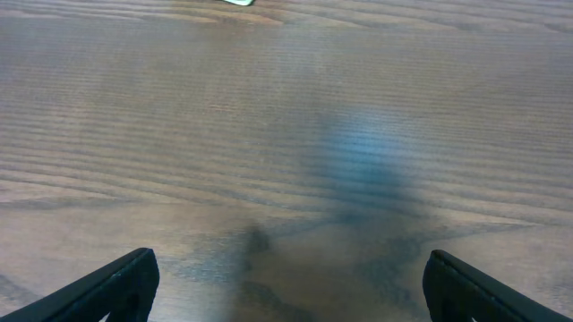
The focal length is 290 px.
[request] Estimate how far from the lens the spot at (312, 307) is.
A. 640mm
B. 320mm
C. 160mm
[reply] C
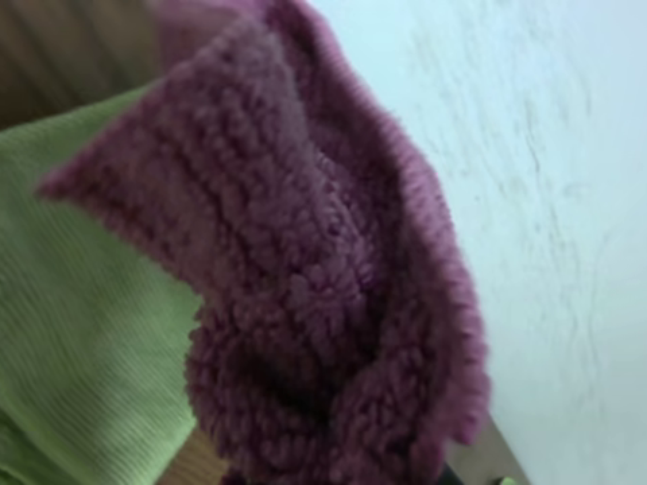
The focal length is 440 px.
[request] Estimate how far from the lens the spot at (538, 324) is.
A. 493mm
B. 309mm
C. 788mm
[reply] A
